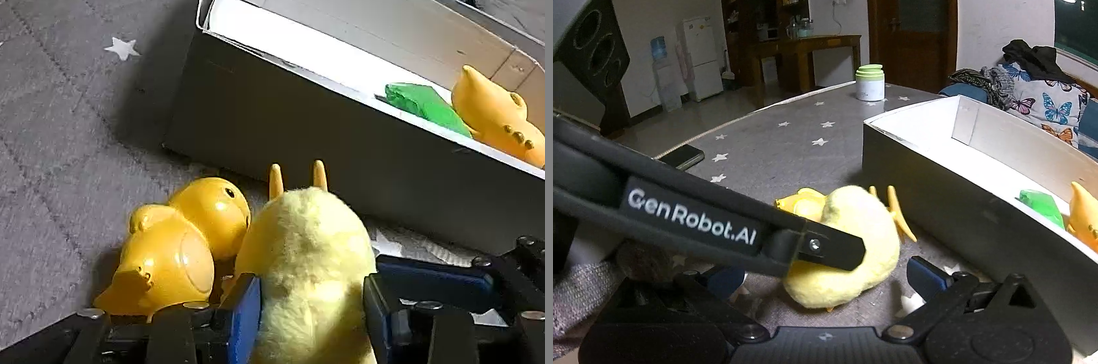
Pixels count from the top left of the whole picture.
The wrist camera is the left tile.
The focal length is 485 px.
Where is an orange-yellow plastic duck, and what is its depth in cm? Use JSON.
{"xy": [179, 246], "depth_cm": 15.6}
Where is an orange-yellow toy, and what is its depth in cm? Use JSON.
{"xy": [501, 116], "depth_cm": 33.2}
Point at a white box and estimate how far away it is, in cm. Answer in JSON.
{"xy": [439, 161], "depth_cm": 22.4}
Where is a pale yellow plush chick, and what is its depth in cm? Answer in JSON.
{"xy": [309, 285], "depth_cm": 13.4}
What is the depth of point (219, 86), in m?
0.199
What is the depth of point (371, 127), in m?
0.211
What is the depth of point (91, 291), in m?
0.167
